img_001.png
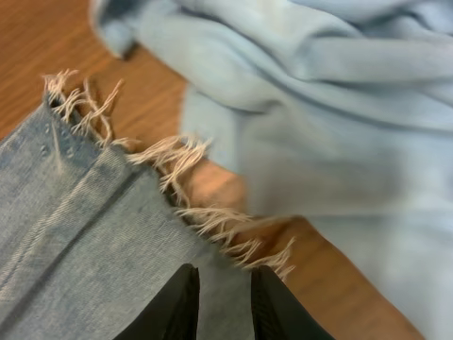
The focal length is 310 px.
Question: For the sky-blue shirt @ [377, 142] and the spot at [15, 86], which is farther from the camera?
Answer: That would be the spot at [15, 86].

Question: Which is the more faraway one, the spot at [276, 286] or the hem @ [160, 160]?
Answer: Probably the hem @ [160, 160].

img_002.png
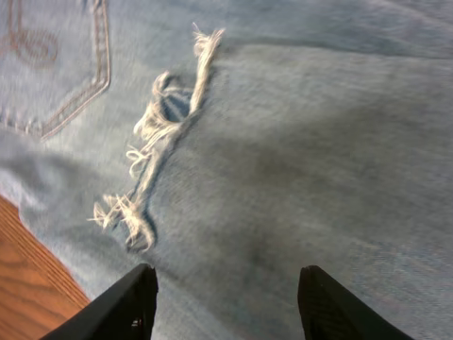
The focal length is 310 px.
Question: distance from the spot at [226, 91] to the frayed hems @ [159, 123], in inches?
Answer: Roughly 1.9 inches in a straight line.

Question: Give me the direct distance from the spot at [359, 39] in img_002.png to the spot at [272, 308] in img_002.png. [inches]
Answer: Around 5.9 inches.

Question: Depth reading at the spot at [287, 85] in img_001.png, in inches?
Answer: 5.7 inches, roughly.

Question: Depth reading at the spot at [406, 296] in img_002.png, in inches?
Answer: Around 5.8 inches.

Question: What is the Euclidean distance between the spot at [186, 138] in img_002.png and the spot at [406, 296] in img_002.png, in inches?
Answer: roughly 5.6 inches

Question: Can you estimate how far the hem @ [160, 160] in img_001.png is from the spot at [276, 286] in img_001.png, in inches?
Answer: ~4.0 inches

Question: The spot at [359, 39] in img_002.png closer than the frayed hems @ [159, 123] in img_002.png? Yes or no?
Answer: Yes

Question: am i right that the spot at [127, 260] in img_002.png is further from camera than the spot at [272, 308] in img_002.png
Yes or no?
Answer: Yes

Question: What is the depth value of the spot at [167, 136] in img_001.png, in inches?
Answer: It's about 6.3 inches away.

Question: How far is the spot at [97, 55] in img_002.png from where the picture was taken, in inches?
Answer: It's about 8.3 inches away.

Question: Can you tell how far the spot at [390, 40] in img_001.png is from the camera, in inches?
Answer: I'd estimate 5.1 inches.

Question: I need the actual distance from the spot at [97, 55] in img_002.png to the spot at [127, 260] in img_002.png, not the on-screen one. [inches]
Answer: Estimated: 5.5 inches.

